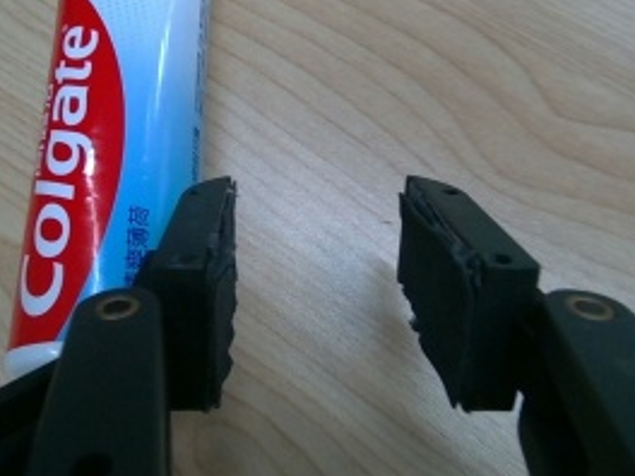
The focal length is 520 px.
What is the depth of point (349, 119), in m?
0.149
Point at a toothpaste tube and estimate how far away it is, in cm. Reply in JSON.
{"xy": [126, 78], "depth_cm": 12.0}
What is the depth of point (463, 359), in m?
0.075
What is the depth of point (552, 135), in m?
0.141
